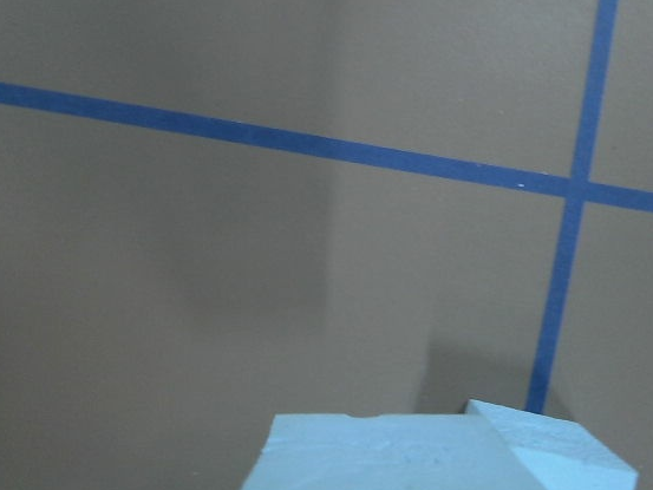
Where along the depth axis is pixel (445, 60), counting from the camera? 26.8 centimetres
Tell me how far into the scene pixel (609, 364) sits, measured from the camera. 27.7 centimetres
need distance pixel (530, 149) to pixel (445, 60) 6.1 centimetres
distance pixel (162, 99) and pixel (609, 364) 26.1 centimetres
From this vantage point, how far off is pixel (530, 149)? 27.1 centimetres
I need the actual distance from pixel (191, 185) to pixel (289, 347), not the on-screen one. 9.4 centimetres
